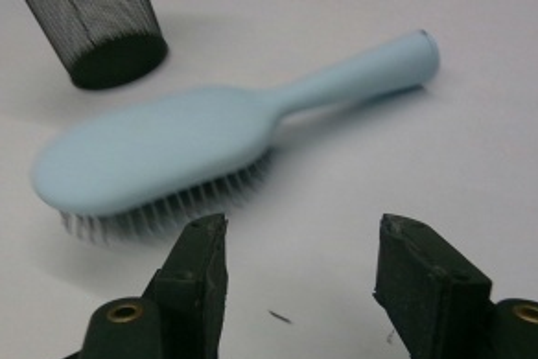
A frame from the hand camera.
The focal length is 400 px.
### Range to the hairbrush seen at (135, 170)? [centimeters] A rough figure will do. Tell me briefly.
The range from the camera to the hairbrush seen at (135, 170) is 17 cm.

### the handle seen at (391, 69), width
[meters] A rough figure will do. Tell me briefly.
The handle seen at (391, 69) is roughly 0.02 m across.

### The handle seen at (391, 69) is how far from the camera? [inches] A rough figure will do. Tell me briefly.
Seen from the camera, the handle seen at (391, 69) lies at a depth of 9 in.

